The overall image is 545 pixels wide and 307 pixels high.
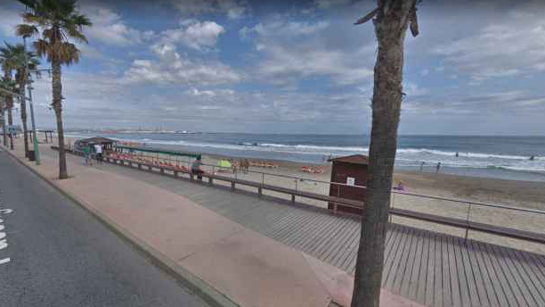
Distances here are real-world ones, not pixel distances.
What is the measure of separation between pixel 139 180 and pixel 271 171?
46.3ft

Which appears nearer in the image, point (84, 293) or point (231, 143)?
point (84, 293)

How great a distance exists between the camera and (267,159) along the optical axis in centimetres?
3431

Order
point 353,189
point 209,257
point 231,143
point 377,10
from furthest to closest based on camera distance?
1. point 231,143
2. point 353,189
3. point 209,257
4. point 377,10

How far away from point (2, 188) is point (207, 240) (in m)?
9.59

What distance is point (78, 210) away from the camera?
622 centimetres

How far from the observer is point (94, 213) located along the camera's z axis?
225 inches

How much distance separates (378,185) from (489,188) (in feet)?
67.9

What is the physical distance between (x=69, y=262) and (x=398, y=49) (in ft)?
18.7

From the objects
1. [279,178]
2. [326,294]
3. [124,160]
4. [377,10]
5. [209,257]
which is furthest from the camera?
[279,178]

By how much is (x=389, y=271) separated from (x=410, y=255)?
2.58ft

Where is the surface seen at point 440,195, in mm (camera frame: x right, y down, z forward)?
(10673, 2705, 13667)

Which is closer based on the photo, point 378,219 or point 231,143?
point 378,219

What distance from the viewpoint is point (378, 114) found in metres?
1.92

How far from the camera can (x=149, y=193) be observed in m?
7.72

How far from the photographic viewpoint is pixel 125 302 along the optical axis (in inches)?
114

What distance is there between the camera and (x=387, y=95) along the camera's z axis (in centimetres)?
188

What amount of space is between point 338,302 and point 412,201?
1100cm

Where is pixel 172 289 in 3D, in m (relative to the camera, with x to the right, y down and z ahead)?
(-1.48, 2.02, 3.19)

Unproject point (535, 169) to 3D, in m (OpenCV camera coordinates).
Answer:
(32.71, 1.97, 26.70)

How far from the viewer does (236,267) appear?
355 cm

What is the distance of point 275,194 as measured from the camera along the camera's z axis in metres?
10.8

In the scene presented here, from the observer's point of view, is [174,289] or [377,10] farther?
[174,289]
